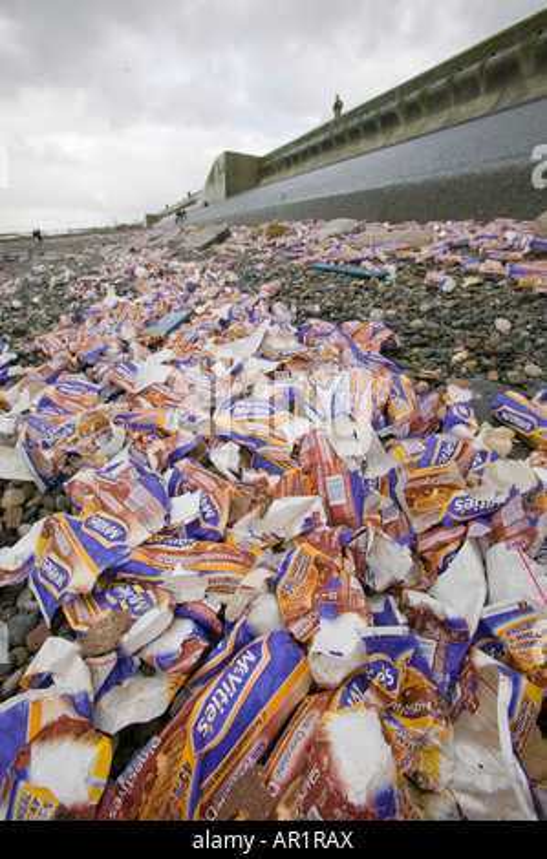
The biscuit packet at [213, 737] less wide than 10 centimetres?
yep
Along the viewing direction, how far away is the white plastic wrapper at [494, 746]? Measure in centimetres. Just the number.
34.5
